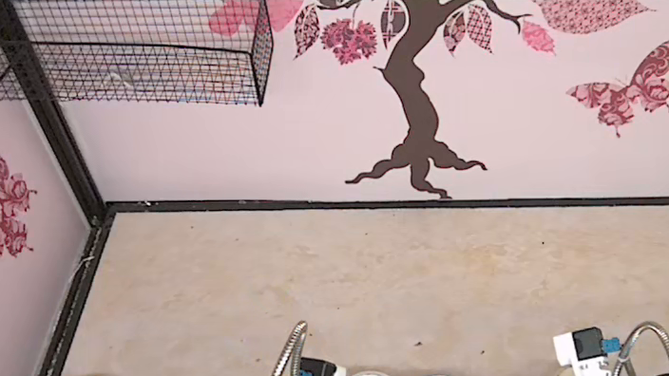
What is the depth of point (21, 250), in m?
1.042
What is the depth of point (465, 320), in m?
1.084
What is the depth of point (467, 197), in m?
1.251
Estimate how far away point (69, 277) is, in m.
1.189
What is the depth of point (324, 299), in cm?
110.7
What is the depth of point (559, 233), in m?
1.200
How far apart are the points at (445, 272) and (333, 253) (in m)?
0.193
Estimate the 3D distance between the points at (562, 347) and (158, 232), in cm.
79.2
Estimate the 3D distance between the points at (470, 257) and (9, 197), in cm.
71.6
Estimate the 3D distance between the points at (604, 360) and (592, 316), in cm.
40.8
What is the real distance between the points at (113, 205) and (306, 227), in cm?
36.9
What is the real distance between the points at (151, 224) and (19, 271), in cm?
24.0
